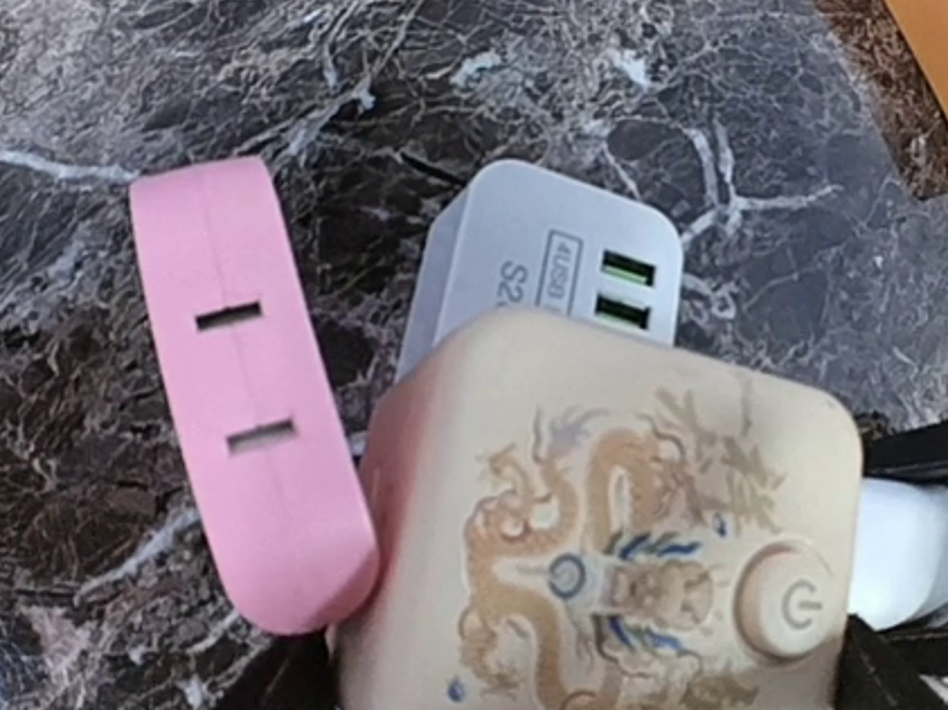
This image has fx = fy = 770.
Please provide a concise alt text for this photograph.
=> A pink slotted object, a pale USB charger and a beige dragon-decorated device are gathered on a dark marbled surface.
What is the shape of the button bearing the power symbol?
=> The button is round.
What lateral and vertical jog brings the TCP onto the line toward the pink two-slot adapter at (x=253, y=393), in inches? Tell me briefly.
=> 1.3 inches left and 1.8 inches up, then it's aligned.
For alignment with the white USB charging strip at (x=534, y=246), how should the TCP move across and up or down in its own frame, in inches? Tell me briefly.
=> Shift it 0.3 inches left and 1.1 inches up.
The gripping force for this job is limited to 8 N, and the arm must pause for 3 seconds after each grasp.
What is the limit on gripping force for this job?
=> The gripping force is limited to 8 N.
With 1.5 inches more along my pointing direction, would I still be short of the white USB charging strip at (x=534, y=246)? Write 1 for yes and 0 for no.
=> 1
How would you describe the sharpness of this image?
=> Somewhat soft and slightly blurred.
